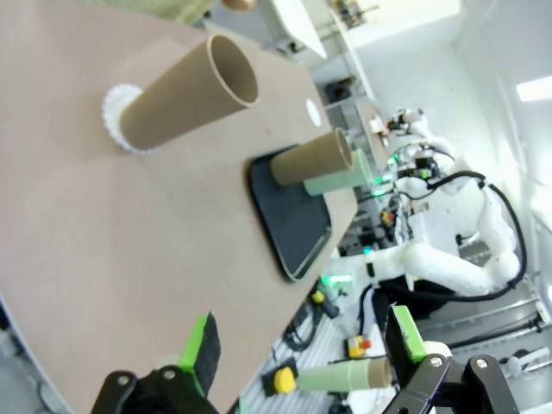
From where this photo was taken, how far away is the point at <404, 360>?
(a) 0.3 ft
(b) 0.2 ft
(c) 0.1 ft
(a) 0.3 ft
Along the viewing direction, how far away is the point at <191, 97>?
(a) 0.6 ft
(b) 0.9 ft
(b) 0.9 ft
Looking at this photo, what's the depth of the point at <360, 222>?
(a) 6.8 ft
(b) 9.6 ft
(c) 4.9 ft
(b) 9.6 ft
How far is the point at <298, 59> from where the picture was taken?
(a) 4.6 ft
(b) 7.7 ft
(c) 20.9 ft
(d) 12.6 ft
(d) 12.6 ft
